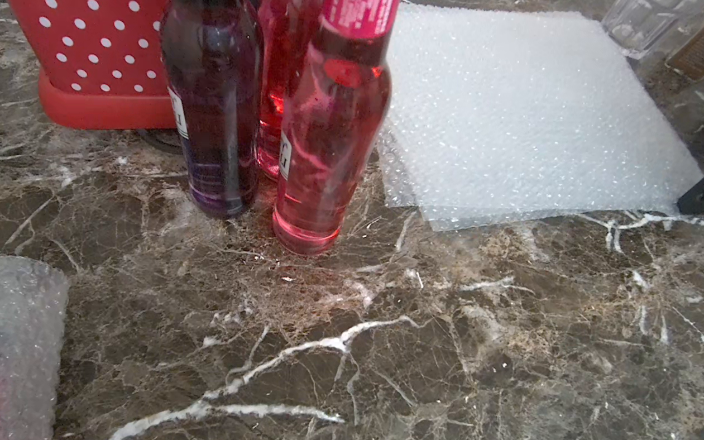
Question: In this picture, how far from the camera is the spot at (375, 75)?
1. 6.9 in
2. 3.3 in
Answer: 1

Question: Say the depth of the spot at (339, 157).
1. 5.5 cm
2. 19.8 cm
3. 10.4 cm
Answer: 2

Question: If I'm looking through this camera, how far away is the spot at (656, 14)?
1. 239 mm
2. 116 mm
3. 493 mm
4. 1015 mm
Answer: 3

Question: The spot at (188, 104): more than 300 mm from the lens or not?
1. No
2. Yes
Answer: 1

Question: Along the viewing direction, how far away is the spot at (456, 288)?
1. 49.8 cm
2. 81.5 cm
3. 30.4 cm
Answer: 3

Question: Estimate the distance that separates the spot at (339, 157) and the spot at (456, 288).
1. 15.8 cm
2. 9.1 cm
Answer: 1

